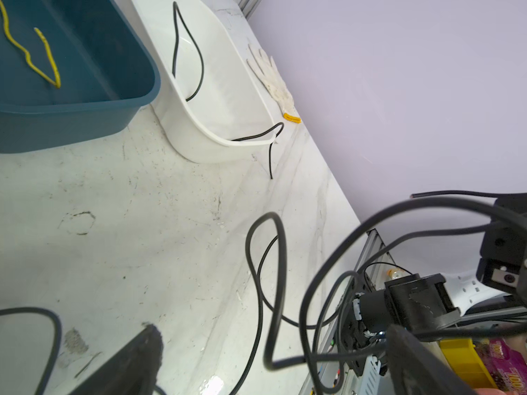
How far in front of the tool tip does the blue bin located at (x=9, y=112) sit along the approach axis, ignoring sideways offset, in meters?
0.086 meters
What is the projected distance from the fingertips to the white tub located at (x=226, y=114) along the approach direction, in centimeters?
36.0 centimeters
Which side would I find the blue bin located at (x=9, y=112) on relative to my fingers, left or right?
left
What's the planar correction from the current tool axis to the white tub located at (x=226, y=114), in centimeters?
left: 8.1 centimeters, up: 4.0 centimeters
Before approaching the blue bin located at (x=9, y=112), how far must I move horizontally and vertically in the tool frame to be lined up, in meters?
left: 0.155 meters, up: 0.072 meters
